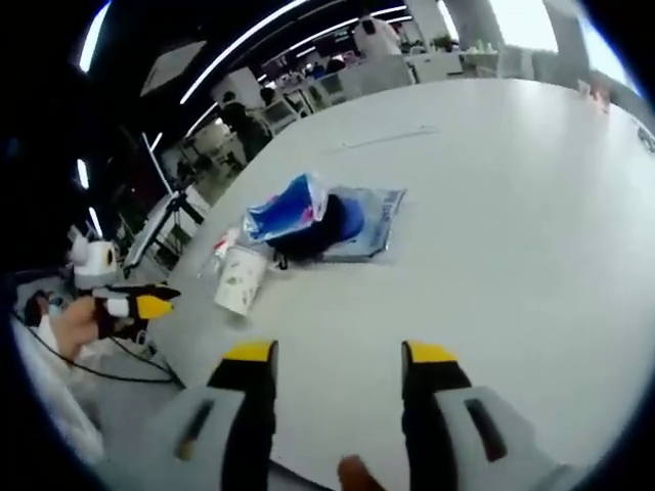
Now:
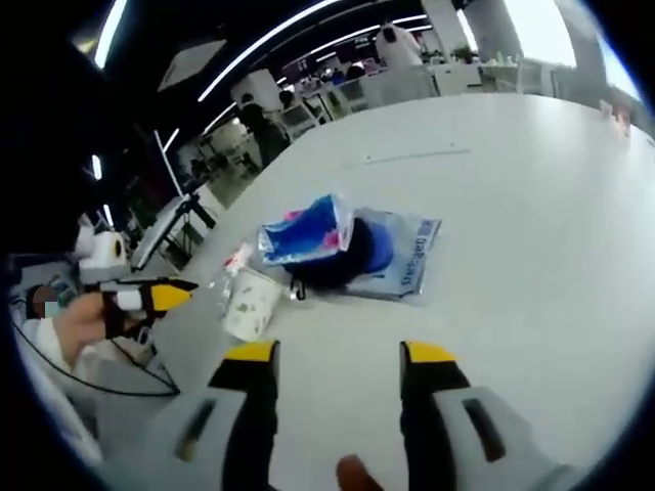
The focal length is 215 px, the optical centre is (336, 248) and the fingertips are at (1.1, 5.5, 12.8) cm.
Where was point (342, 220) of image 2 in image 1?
[317, 195]
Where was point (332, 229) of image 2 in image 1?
[308, 205]
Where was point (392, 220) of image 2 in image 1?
[363, 195]
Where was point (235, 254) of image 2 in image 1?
[224, 237]
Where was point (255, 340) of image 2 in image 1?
[245, 313]
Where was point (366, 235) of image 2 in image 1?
[340, 209]
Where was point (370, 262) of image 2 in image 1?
[343, 231]
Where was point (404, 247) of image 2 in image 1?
[373, 215]
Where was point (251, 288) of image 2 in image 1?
[239, 263]
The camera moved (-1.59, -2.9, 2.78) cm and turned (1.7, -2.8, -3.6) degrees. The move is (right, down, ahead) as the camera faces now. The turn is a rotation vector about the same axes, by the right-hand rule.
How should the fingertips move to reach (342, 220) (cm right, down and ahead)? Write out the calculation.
Same point in image 1: (317, 195)
Lens distortion: too large to triangulate
Depth by eye ~ 25.5 cm
Right of the camera = (x - centre x) * depth / focal length = (342 - 336) * 25.5 / 215 = 0.7 cm
Down from the camera = (y - centre y) * depth / focal length = (220 - 248) * 25.5 / 215 = -3.3 cm
Offset = (right, down, depth) - fingertips = (0.7, -3.3, 25.5) - (1.1, 5.5, 12.8) = (-0.4, -8.8, 12.7) cm
Between the fingers? no
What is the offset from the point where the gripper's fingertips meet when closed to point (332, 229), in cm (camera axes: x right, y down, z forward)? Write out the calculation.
Same point in image 1: (308, 205)
Lens distortion: small
Without the rotation = (308, 205) rotated by (-1.7, 2.8, 3.6) degrees = (321, 210)
Parallax in y = 210 - 229 = -19 px
Pixels from centre = 210 - 248 = -38 px
Depth = (focal length * move down - pixels from centre * move ahead) / parallax = (215 * (-2.9) - (-38) * 2.78) / (-19) = (-623.5 - (-105.64)) / (-19) = -517.86 / (-19) = 27.3 cm
Right of the camera = (x - centre x) * depth / focal length = (332 - 336) * 27.3 / 215 = -0.5 cm
Down from the camera = (y - centre y) * depth / focal length = (229 - 248) * 27.3 / 215 = -2.4 cm
Offset = (right, down, depth) - fingertips = (-0.5, -2.4, 27.3) - (1.1, 5.5, 12.8) = (-1.6, -7.9, 14.5) cm
Between the fingers? no
